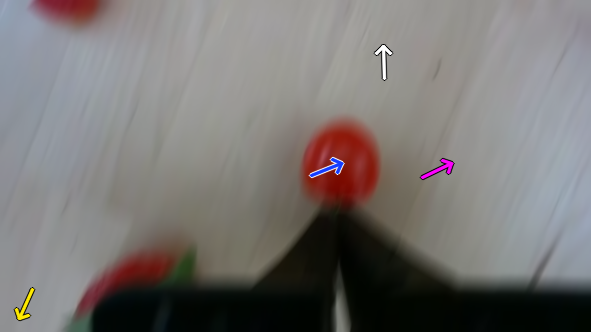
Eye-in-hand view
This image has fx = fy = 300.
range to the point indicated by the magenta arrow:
9.6cm
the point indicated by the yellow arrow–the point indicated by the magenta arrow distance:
15.9cm
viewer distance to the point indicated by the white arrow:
9.3cm
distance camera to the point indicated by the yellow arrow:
10.6cm
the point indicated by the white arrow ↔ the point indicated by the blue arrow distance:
4.0cm
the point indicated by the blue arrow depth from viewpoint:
8.8cm
